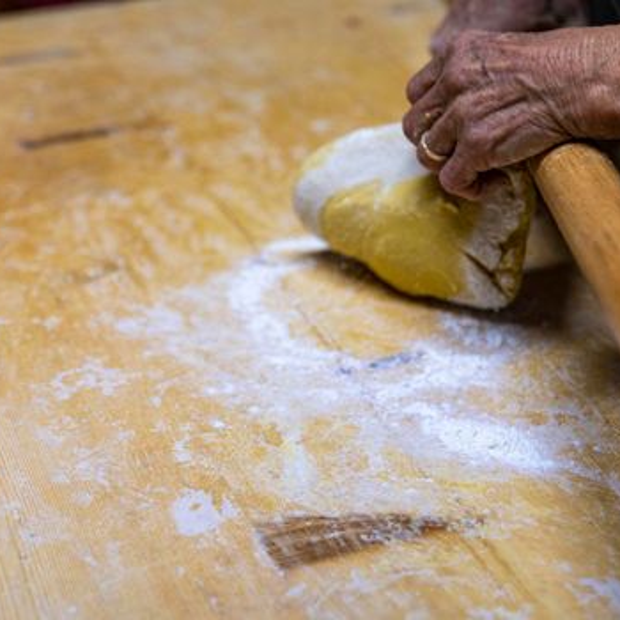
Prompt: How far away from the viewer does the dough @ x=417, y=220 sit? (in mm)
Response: 1240 millimetres.

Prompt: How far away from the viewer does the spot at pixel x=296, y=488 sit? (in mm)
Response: 1104 millimetres.

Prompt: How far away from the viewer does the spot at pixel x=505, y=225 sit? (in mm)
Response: 1205 millimetres.

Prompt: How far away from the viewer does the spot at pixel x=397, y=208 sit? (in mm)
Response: 1246 millimetres.

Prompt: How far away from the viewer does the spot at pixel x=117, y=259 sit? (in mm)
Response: 1340 millimetres.

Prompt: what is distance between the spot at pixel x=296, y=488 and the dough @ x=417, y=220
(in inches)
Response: 9.0 inches.

